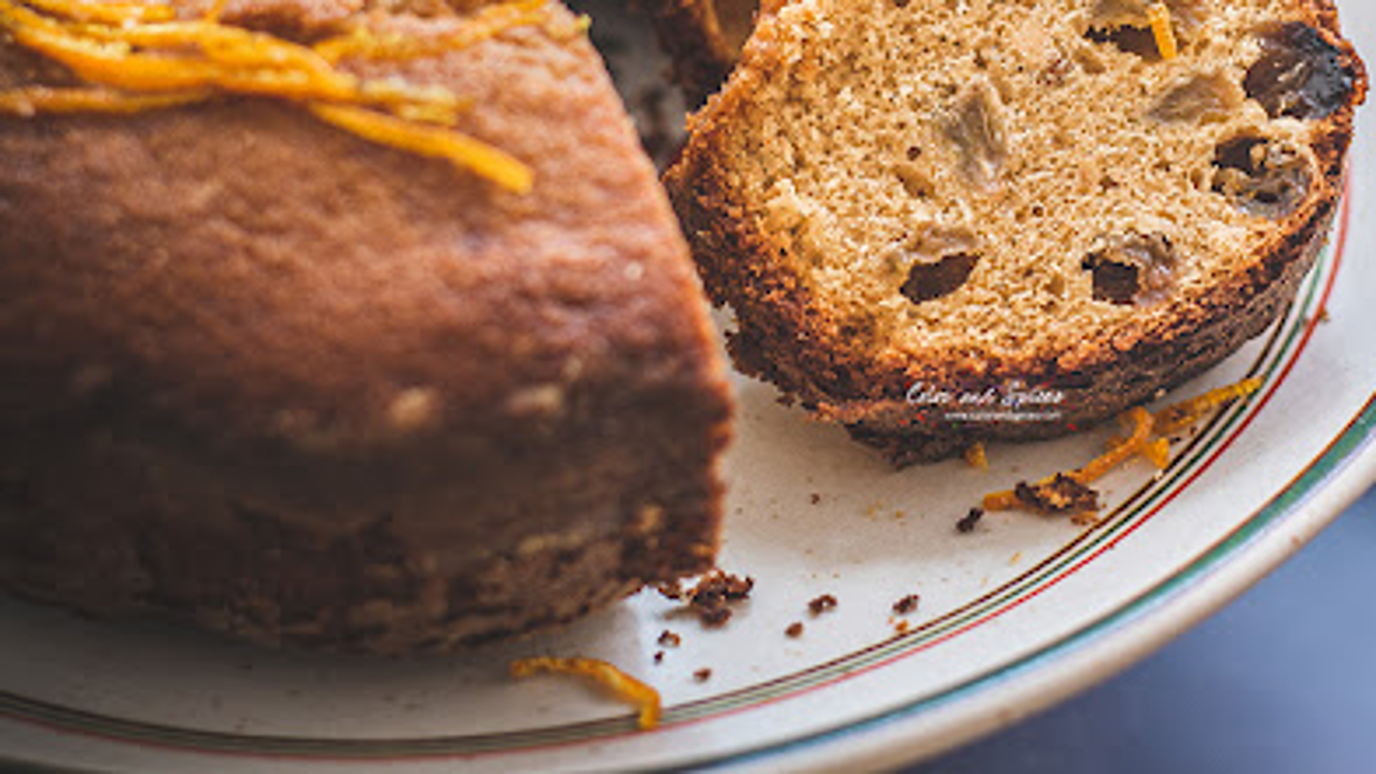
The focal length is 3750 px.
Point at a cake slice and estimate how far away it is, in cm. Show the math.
Position in the image: (1020, 148)
Edges: (719, 295), (1328, 1)
Size in pixels = √((1328 - 719)² + (295 - 1)²) = 676 px
Actual size ≈ 8.2 cm
Depth = focal length · actual size / size in pixels = 3750 · 8.2 / 676 = 45.5 cm
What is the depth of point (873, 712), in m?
0.408
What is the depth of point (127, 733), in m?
0.409
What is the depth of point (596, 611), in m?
0.429
